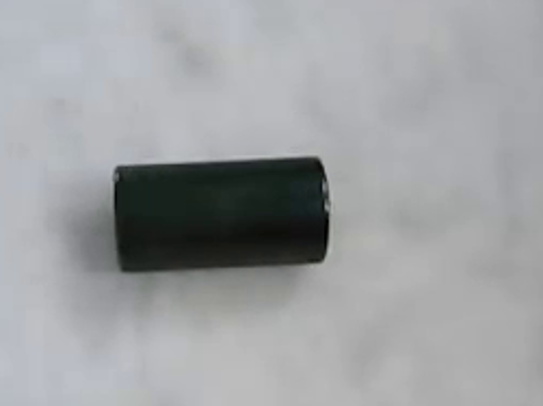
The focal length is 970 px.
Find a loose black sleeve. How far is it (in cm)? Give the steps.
Pixel: (223, 214)
Edges: (116, 220), (330, 209)
Apparent span = √((330 − 116)² + (220 − 209)²) = 214 px
True span ≈ 3.4 cm
Depth = focal length × true span ÷ apparent span = 970 × 3.4 ÷ 214 = 15.4 cm
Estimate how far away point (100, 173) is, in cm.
16.9
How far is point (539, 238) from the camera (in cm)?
16.6
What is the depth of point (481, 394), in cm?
15.7
